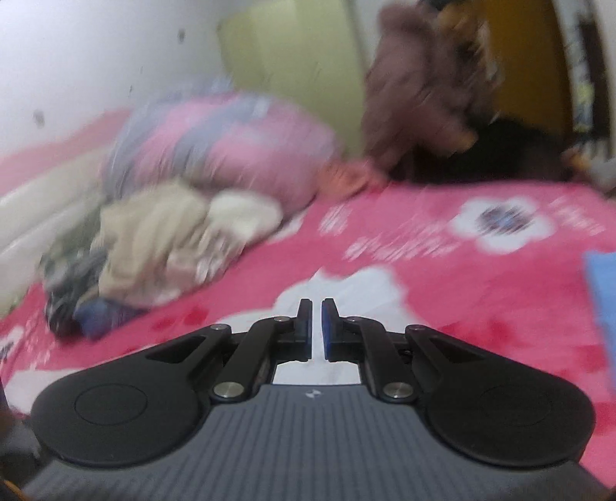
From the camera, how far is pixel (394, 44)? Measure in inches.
24.5
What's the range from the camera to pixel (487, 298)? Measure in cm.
35.1
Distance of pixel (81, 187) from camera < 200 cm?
yes
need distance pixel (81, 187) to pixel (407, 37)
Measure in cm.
143.3
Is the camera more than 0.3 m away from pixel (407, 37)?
yes
